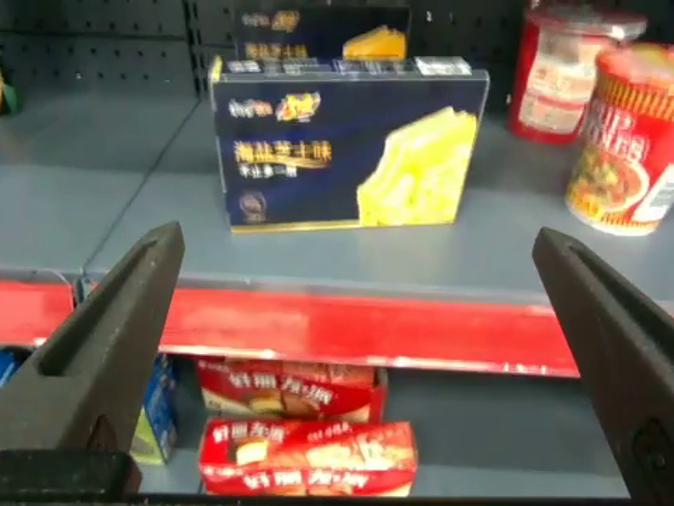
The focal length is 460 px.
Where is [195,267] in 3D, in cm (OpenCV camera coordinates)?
(-8.8, 0.9, 28.8)

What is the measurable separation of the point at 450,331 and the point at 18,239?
0.286 metres

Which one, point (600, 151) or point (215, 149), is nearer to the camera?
point (600, 151)

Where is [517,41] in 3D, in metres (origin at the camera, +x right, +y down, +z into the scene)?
(0.179, -0.210, 0.459)

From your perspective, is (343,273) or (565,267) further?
(343,273)

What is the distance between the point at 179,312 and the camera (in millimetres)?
277

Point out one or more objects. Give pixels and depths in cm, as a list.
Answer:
- dark blue box (346, 141): 28.2 cm
- noodle cup (655, 134): 29.1 cm

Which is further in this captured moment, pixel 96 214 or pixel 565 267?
pixel 96 214

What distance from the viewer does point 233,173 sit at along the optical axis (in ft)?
0.937

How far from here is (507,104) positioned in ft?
1.637

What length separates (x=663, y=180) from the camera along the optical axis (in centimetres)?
30.9

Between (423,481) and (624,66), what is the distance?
51.6 cm

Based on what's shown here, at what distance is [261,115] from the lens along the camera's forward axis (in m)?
0.264

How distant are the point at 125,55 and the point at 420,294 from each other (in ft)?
1.319

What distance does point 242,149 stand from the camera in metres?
0.276

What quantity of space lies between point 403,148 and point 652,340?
0.223 m

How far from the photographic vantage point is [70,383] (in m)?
0.072

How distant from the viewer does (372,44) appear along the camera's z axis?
16.75 inches
